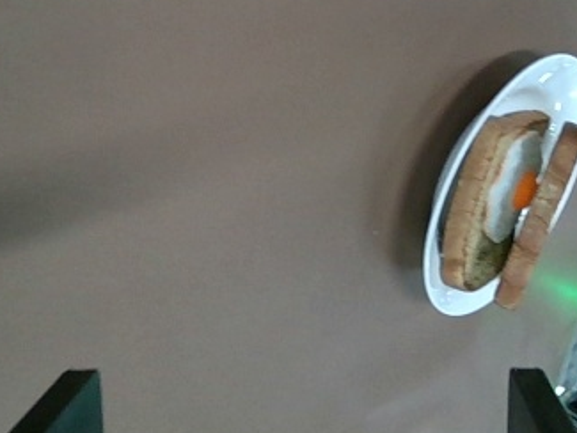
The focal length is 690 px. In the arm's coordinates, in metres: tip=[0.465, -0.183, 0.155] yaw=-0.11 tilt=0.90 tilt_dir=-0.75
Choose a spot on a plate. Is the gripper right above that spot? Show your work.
Plate: pixel (554, 87)
Where the gripper would land: (20, 131)
Error right in the picture ≈ 0.381 m
Error up in the picture ≈ -0.136 m (measured in the arm's xy plane; from this camera angle, the point appears above the landing spot)
Picture right, in the arm's axes = (cos(yaw), sin(yaw)) = (cos(-0.11), sin(-0.11)) = (0.994, -0.110)
Picture up, in the arm's axes = (-sin(yaw), cos(yaw)) = (0.110, 0.994)
Move = error right * picture right + error up * picture up = 0.381 * (0.994, -0.110) + (-0.136) * (0.110, 0.994) = (0.364, -0.177) m
New position = tip + move = (0.465, -0.183) + (0.364, -0.177) = (0.829, -0.360) m
Distance to move = sqrt(0.364^2 + (-0.177)^2) = 0.405 m
Lined up (within 0.02 m)? 0.405 >= 0.02, so no
